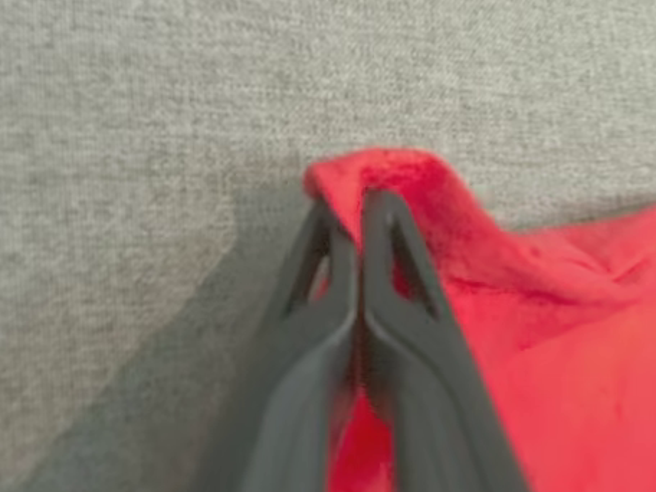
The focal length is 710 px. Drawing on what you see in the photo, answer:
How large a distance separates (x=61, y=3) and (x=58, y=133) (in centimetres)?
1.9

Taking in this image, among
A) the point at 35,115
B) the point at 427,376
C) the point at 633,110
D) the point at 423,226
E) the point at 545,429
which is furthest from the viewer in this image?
the point at 633,110

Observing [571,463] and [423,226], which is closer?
[423,226]

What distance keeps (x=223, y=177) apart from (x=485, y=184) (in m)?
0.054

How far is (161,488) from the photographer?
0.101 m

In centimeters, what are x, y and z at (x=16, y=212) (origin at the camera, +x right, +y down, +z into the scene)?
(-4.1, -0.4, 9.3)

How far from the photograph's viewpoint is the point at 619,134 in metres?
0.159

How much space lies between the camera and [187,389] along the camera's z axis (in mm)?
104

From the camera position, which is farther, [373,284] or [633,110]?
[633,110]

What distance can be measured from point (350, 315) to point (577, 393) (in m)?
0.084

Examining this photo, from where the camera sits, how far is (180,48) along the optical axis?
10.6 centimetres

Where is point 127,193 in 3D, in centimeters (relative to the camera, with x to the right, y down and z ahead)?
(-2.9, -0.8, 10.1)

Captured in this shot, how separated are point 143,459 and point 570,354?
0.088m

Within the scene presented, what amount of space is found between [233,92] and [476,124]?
0.168 feet

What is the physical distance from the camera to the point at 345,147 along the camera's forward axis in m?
0.120

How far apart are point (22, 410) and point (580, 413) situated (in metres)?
0.106

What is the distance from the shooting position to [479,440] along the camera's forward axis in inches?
2.61

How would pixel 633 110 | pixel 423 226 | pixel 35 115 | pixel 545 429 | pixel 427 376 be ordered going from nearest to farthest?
pixel 427 376
pixel 35 115
pixel 423 226
pixel 545 429
pixel 633 110

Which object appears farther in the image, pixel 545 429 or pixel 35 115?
pixel 545 429

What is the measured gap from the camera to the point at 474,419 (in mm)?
68

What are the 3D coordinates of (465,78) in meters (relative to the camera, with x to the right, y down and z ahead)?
(0.027, -0.033, 0.136)

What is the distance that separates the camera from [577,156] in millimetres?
151

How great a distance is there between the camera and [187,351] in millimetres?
104
